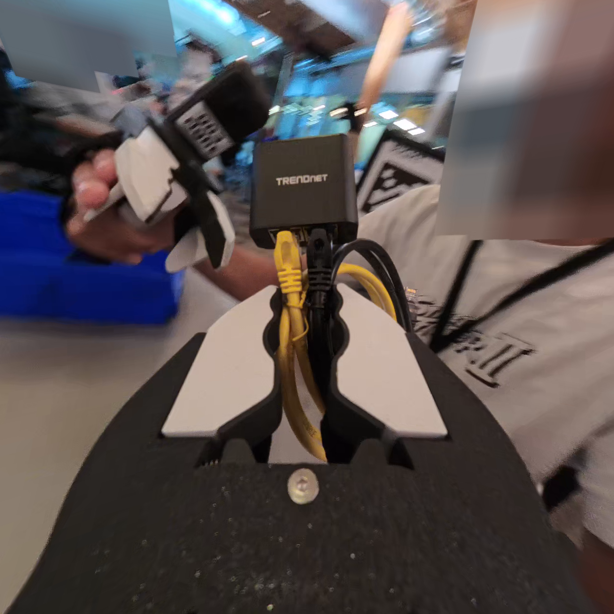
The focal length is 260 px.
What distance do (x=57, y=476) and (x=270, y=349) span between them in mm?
295

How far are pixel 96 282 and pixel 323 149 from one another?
1.195 feet

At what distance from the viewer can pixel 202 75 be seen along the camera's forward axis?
6.573 ft

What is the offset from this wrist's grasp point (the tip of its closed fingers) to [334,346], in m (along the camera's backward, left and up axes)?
(0.036, -0.013, -0.026)

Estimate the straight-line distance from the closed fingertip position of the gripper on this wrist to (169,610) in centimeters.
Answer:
12.0

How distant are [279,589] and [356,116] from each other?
2.781 m

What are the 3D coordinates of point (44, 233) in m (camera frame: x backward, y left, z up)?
(-0.455, 0.464, 0.129)

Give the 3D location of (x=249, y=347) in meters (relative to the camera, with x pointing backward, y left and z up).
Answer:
(-0.087, 0.019, -0.013)

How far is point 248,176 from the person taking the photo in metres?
4.752

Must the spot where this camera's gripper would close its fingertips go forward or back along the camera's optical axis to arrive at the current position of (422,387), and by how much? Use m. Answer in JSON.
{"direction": "back", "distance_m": 0.070}

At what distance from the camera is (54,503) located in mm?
222

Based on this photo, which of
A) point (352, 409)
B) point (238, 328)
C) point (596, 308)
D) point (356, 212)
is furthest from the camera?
point (596, 308)

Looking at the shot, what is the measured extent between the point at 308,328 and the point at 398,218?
0.380m

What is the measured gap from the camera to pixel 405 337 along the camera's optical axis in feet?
0.300

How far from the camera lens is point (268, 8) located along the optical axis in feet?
15.121

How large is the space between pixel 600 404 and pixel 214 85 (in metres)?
0.449

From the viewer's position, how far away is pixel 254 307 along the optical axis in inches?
4.19

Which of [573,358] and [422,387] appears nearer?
[422,387]

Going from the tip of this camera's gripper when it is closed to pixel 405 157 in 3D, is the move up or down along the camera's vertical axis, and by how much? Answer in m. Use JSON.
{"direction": "up", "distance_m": 0.398}

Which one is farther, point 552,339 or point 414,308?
point 414,308

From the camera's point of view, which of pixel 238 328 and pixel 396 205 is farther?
pixel 396 205

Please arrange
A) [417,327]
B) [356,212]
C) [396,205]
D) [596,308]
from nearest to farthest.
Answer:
1. [356,212]
2. [596,308]
3. [417,327]
4. [396,205]

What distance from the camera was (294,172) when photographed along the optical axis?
0.410 ft

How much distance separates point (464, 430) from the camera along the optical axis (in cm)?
6.2

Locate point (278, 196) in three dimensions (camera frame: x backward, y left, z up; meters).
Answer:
(-0.123, 0.014, 0.052)

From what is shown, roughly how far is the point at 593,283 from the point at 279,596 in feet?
1.286

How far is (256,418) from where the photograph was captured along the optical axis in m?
0.068
